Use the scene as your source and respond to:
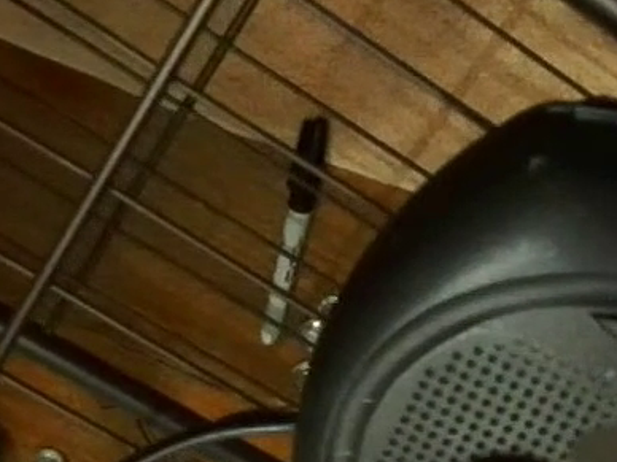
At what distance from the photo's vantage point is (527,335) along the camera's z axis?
0.204m

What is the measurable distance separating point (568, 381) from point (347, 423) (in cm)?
4.3

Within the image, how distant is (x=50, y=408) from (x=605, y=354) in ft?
1.703

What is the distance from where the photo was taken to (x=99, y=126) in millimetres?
600

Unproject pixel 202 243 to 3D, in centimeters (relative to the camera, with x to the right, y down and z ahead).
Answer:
(-5.2, 0.7, 60.3)

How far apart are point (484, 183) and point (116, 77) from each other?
15.91 inches

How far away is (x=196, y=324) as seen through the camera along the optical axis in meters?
0.641

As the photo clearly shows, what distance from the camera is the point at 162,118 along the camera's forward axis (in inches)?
23.31

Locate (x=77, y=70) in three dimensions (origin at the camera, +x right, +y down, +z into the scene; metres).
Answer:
(-0.109, -0.077, 0.590)

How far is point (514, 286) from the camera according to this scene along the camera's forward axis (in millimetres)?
202

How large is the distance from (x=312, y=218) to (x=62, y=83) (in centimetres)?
13.7

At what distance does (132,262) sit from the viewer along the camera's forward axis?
0.631 m

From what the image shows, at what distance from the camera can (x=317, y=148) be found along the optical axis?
1.884 ft

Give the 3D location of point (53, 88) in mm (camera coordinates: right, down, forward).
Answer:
(-122, -69, 596)

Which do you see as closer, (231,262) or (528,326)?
(528,326)

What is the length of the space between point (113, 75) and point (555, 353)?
415 mm

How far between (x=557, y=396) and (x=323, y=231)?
402 mm

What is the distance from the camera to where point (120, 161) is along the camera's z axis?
10.04 inches

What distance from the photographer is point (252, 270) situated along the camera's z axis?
0.611 meters
